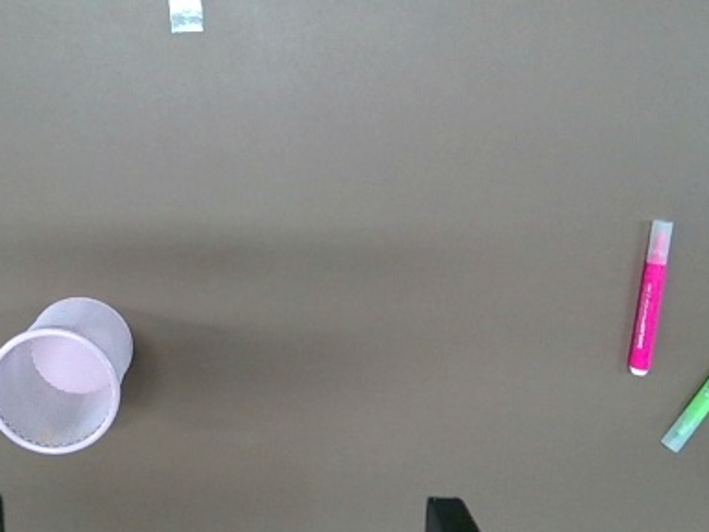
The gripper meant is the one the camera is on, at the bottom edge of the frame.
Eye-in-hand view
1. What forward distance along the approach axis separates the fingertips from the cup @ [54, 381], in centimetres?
around 40.8 cm
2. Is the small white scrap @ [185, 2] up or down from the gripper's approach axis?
up
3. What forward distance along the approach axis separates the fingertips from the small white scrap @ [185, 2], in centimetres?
around 38.9 cm
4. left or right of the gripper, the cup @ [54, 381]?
left
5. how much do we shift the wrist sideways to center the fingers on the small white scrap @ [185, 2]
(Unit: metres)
left 0.048 m
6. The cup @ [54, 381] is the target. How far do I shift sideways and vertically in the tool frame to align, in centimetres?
left 15.9 cm, then down 8.6 cm
